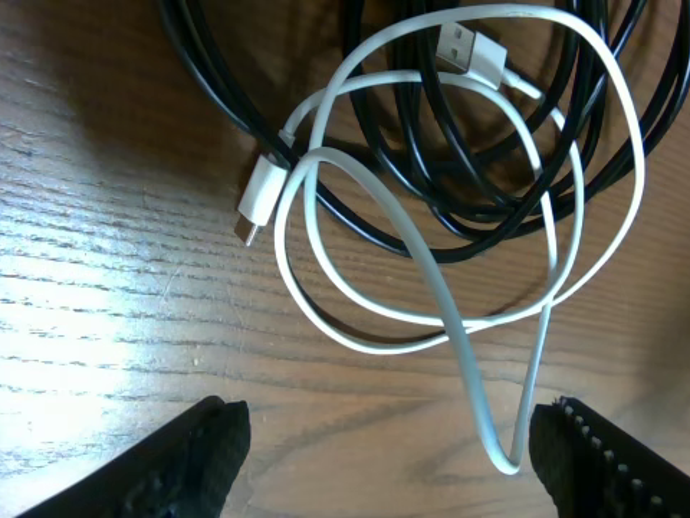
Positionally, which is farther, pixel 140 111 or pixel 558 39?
pixel 558 39

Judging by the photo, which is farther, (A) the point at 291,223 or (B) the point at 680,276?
(B) the point at 680,276

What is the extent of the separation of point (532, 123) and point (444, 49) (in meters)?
0.041

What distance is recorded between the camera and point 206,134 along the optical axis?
123 mm

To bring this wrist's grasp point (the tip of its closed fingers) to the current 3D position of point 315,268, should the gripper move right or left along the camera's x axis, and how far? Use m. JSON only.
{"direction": "left", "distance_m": 0.018}

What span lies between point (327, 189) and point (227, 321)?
0.053 meters

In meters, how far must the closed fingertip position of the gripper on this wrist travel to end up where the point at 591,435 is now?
0.038

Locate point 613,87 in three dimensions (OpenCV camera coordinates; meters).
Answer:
(0.101, -0.065, 0.165)

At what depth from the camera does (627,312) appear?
0.777 ft

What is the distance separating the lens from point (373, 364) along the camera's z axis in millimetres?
181

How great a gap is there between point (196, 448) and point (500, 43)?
0.454 feet

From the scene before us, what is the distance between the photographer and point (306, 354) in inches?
6.55

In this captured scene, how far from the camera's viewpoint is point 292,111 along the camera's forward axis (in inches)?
5.05

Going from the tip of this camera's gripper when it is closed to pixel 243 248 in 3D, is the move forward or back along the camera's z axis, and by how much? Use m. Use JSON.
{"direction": "forward", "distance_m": 0.045}

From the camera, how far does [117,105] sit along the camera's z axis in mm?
113

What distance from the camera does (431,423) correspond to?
0.696ft

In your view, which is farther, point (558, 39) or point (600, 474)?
point (558, 39)

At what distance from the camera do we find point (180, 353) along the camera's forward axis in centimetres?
14.8

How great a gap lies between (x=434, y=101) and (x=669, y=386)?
11.58 inches

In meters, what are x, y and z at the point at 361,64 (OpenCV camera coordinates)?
(0.005, -0.051, 0.122)

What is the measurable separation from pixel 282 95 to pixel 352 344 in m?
0.087

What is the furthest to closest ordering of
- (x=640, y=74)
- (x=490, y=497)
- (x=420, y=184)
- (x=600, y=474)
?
(x=490, y=497), (x=640, y=74), (x=420, y=184), (x=600, y=474)

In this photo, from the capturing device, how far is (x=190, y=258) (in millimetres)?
136

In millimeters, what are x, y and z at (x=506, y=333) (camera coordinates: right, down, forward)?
(73, 33, 205)

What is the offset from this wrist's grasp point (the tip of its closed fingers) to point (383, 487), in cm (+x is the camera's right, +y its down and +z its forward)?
(0.9, 7.4, 12.4)

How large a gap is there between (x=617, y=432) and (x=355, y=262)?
0.097m

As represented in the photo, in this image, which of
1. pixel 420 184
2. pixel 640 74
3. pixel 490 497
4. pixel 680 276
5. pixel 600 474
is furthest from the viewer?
pixel 490 497
